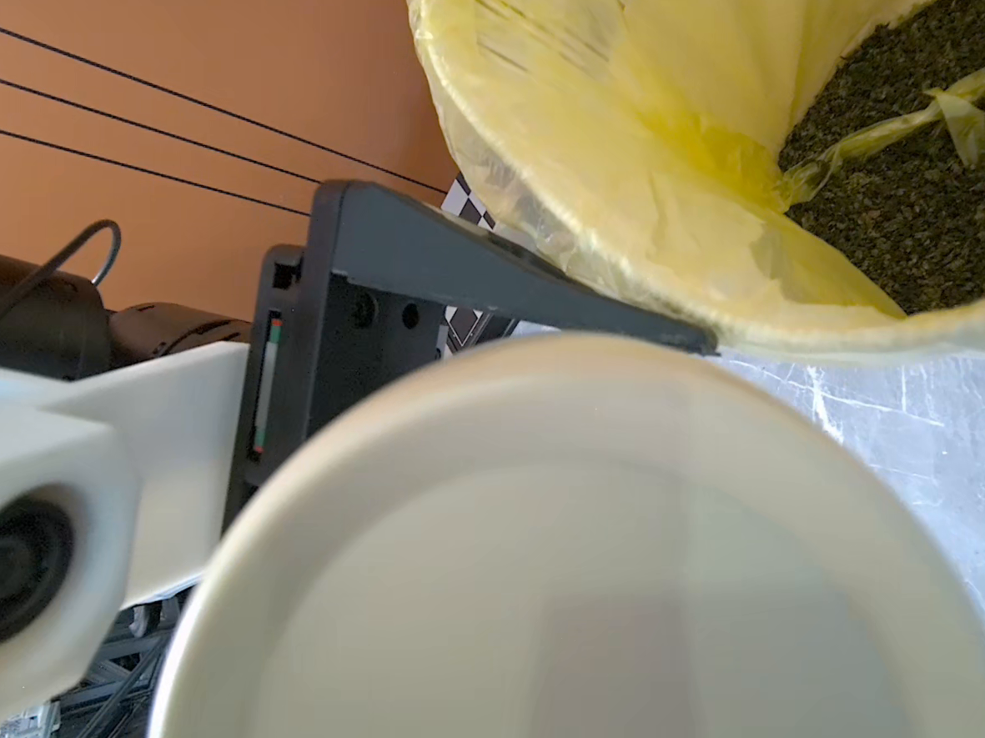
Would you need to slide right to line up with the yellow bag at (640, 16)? Yes.
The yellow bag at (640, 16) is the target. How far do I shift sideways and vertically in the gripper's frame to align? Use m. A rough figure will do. It's 0.05 meters right and 0.11 meters up in the gripper's frame.
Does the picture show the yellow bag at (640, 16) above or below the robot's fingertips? The yellow bag at (640, 16) appears above the robot's fingertips in the picture.
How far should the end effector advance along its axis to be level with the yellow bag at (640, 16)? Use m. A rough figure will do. The yellow bag at (640, 16): 0.25 meters.
